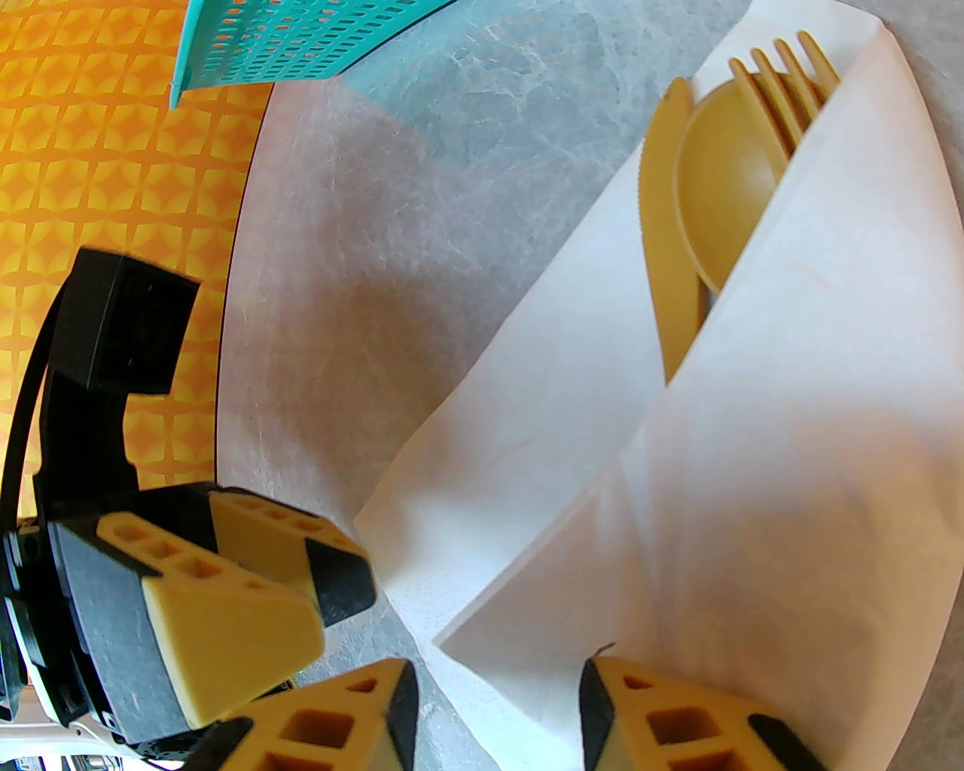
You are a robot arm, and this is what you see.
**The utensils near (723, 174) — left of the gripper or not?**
no

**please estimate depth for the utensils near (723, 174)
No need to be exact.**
Around 0.07 m.

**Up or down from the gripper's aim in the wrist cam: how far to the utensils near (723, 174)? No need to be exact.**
Looks like 0.09 m up.

